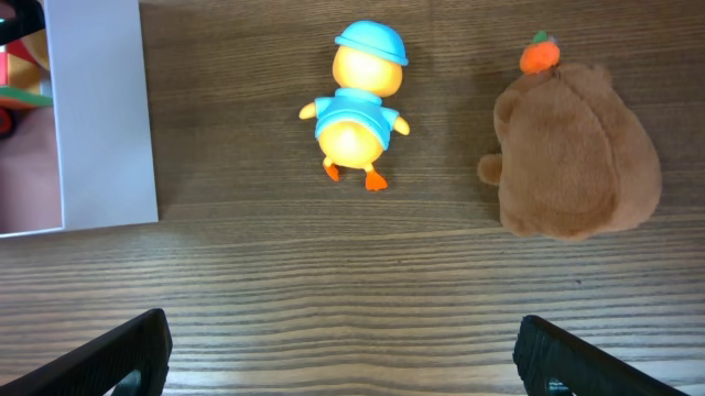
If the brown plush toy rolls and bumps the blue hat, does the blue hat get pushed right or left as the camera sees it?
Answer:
left
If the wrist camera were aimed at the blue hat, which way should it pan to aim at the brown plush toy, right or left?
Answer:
right
